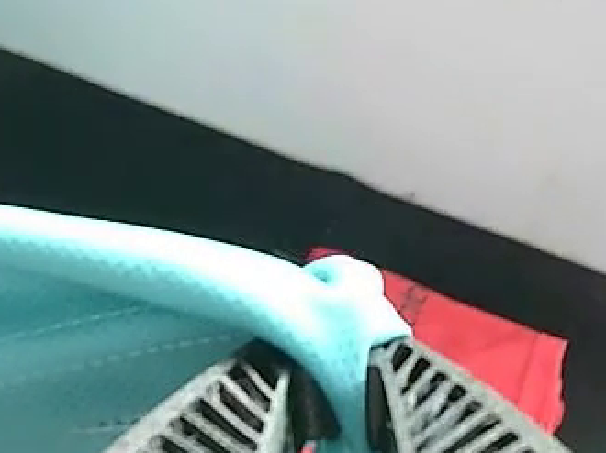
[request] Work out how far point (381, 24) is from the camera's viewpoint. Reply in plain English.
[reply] In camera coordinates, point (381, 24) has a depth of 19.1 inches.
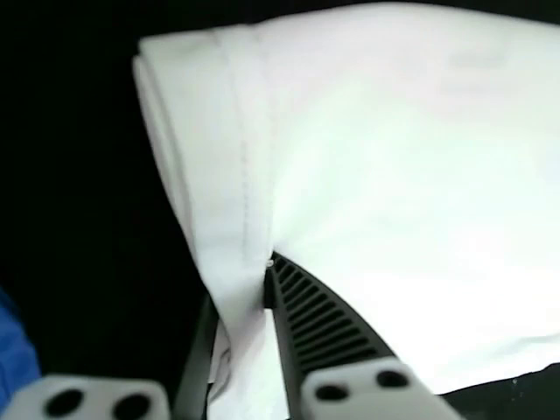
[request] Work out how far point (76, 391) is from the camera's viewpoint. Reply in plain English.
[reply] In camera coordinates, point (76, 391) has a depth of 3.5 inches.
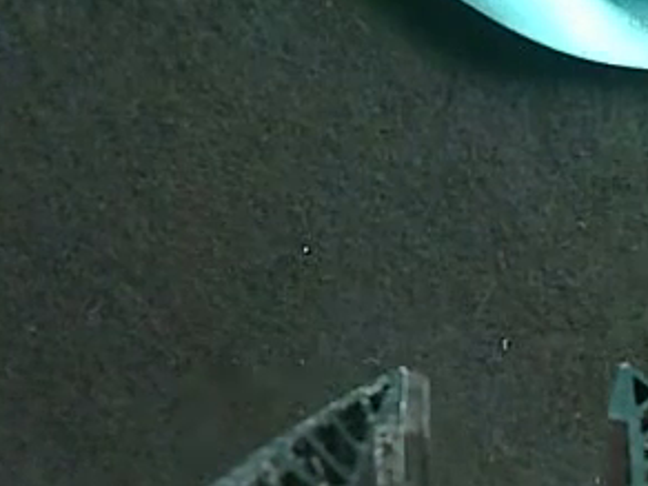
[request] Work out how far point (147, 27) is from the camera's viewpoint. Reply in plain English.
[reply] In camera coordinates, point (147, 27) has a depth of 8.5 inches.
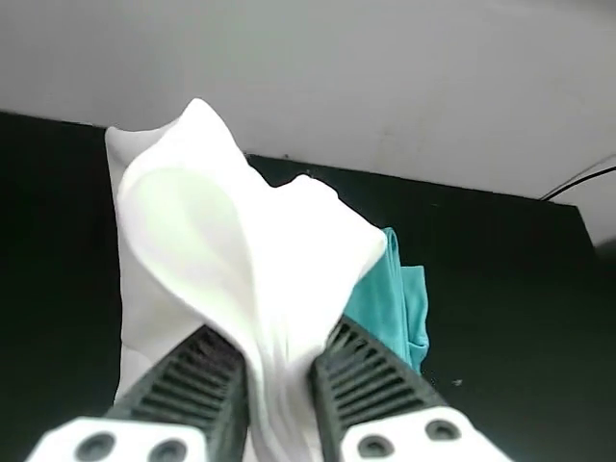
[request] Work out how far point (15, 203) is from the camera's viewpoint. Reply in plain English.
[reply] In camera coordinates, point (15, 203) has a depth of 13.0 inches.
